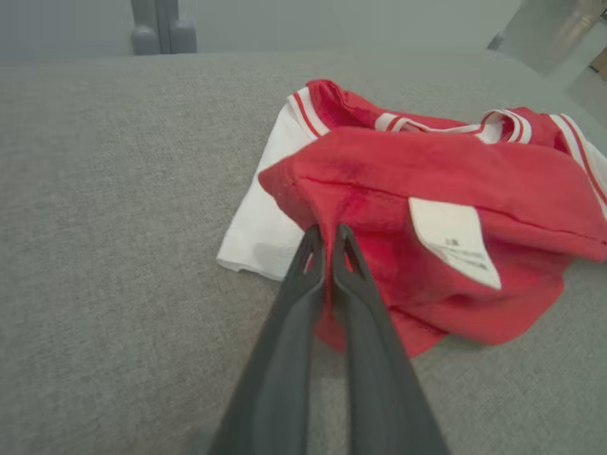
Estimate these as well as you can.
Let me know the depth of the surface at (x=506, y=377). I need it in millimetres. 161 millimeters
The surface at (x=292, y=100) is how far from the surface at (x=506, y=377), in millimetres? 208 millimeters
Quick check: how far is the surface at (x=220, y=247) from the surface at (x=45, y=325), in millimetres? 77 millimeters
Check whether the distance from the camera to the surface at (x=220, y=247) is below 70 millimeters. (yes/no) no
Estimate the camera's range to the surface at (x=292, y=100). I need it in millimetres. 204 millimeters
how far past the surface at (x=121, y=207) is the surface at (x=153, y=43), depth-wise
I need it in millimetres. 338 millimeters
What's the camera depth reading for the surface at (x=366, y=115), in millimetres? 203 millimeters
